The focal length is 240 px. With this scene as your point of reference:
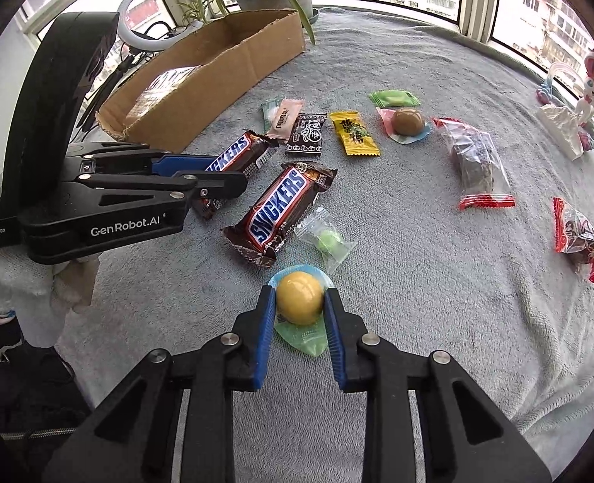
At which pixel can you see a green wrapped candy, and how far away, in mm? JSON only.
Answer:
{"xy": [327, 241], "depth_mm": 145}

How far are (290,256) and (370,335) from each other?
0.269 feet

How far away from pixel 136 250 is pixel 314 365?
174 mm

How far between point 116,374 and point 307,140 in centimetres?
26.2

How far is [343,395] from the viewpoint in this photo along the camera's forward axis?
0.375 ft

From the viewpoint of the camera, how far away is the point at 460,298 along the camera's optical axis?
0.120 meters

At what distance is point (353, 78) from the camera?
0.206 m

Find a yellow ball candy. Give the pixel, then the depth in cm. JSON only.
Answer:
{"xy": [298, 302], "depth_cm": 11.6}

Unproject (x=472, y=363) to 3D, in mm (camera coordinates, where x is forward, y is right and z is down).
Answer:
(103, 109, 77)

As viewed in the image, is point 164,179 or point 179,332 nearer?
point 164,179

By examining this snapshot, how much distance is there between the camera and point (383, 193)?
15.5cm

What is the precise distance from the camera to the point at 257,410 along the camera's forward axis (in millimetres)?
119

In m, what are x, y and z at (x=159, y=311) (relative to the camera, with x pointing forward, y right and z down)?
(0.153, -0.104, 0.054)

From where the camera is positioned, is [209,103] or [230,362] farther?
[209,103]

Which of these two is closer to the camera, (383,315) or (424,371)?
(424,371)

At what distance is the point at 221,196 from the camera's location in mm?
146

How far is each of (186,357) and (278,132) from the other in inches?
7.05

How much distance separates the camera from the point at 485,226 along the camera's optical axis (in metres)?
0.131

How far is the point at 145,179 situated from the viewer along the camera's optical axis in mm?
100
